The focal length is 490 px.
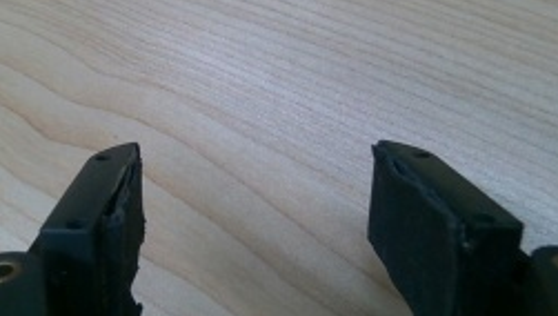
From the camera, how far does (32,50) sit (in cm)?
16.4

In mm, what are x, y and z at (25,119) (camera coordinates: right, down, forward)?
(-84, -13, 152)

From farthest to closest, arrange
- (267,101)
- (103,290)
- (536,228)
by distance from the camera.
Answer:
1. (267,101)
2. (536,228)
3. (103,290)

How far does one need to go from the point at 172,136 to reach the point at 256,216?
0.119 ft

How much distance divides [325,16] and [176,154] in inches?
2.45

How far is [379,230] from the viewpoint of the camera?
0.107m

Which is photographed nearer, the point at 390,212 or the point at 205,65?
the point at 390,212

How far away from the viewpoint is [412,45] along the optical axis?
0.466 ft

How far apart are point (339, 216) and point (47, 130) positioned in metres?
0.096

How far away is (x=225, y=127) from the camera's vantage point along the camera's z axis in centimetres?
14.0

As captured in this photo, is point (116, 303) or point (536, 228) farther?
point (536, 228)

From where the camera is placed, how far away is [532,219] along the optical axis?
0.120 m

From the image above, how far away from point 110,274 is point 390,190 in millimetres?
51

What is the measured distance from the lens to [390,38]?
144mm

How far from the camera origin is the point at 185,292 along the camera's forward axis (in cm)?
12.2

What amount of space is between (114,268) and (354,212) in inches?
2.69

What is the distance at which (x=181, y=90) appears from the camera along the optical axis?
0.483ft

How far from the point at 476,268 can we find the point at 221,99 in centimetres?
9.1

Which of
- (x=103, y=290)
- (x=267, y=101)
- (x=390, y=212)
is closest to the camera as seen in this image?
(x=103, y=290)

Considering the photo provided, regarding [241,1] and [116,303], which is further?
[241,1]

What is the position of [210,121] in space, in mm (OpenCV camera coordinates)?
(-21, -11, 141)

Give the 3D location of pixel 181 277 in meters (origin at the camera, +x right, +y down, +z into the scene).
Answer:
(-0.025, 0.031, 0.124)

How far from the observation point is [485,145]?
12.8 centimetres
